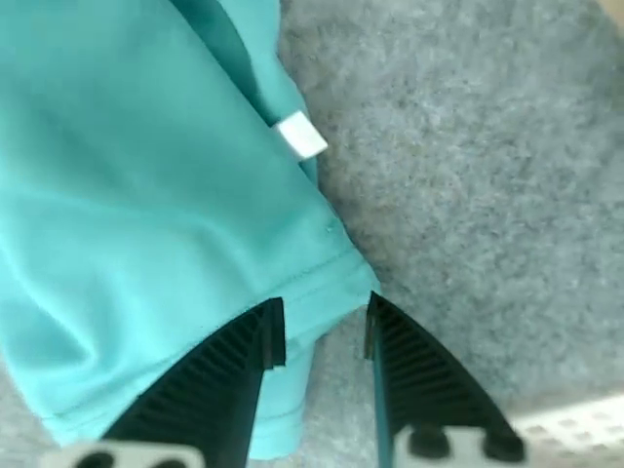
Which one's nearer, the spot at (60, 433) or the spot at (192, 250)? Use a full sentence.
In the comparison between the spot at (60, 433) and the spot at (192, 250), the closer to the camera is the spot at (192, 250).
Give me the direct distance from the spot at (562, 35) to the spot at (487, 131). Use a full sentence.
Going straight from the spot at (562, 35) to the spot at (487, 131) covers 3.3 centimeters.
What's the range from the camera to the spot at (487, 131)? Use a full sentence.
Measured from the camera, the spot at (487, 131) is 13.7 centimeters away.
